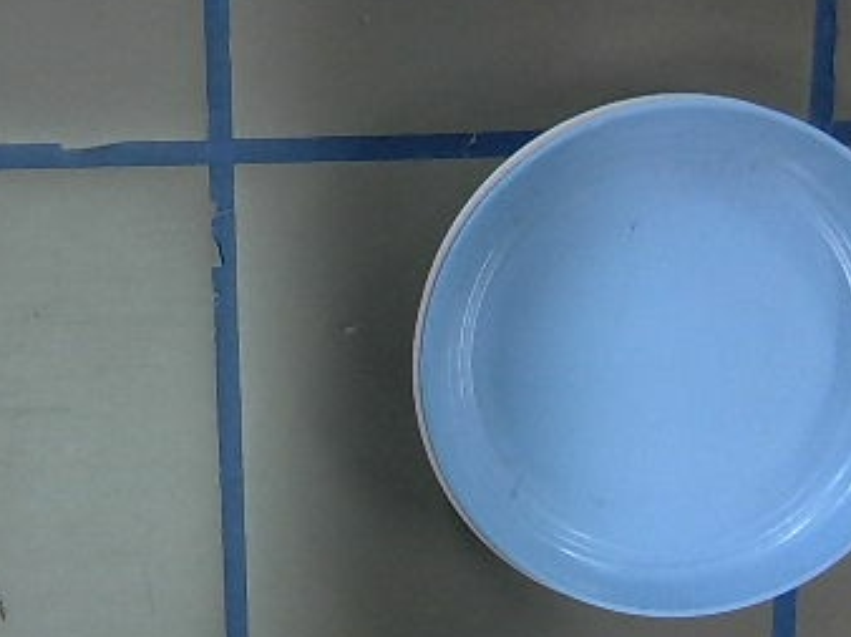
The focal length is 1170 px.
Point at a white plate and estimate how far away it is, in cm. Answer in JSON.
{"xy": [681, 336], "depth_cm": 48.5}
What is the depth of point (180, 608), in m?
0.516
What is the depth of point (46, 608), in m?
0.514
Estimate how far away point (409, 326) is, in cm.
49.2
